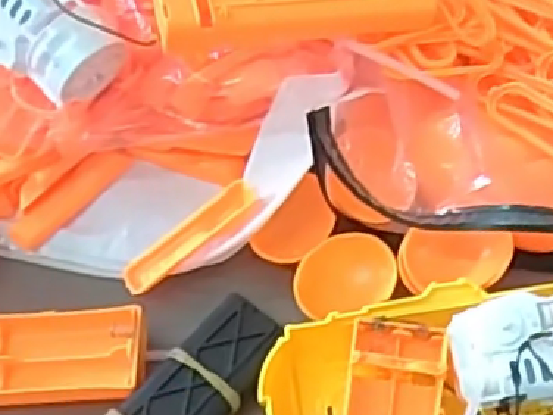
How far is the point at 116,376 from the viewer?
308 mm

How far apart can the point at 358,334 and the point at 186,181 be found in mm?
116

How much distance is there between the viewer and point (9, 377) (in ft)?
1.05

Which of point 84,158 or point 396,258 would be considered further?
point 84,158

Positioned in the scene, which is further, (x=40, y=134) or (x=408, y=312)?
(x=40, y=134)

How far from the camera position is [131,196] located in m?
0.37

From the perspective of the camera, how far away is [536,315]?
0.29m

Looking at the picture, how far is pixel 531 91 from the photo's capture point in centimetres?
33.7

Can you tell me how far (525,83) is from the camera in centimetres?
33.8

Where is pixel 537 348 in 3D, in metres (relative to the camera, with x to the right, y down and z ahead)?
(0.089, 0.048, 0.276)

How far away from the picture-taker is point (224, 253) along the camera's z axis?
33.6 centimetres

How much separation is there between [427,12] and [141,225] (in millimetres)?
150

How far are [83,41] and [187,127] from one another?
53mm

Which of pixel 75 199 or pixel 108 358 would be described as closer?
pixel 108 358

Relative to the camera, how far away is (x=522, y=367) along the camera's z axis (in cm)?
27.5

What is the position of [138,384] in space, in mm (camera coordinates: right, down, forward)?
(-50, 65, 306)

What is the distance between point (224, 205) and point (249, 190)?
12mm

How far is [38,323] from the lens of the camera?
0.33 metres

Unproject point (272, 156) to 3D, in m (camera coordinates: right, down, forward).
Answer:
(-0.001, -0.021, 0.342)

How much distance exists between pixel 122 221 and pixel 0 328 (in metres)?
0.07

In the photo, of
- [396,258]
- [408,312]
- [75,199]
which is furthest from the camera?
[75,199]

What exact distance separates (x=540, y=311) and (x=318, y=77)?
0.419ft

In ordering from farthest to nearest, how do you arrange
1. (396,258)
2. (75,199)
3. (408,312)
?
(75,199) → (396,258) → (408,312)
